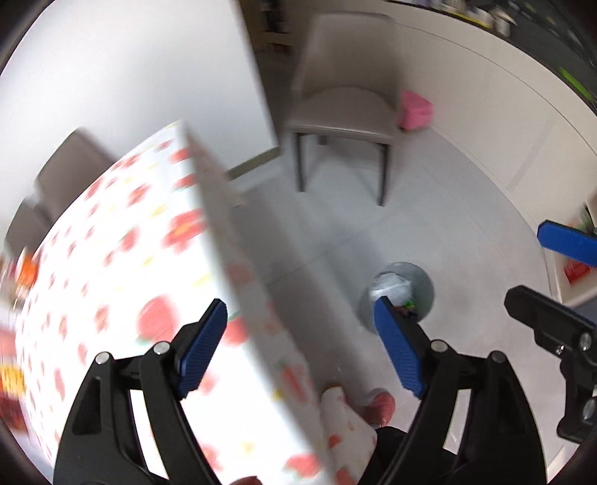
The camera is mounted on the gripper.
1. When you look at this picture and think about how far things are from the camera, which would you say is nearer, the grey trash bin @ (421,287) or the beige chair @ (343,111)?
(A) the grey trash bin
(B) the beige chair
A
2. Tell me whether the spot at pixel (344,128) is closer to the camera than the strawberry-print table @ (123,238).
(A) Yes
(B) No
B
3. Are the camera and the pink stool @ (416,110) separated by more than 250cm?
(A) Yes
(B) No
B
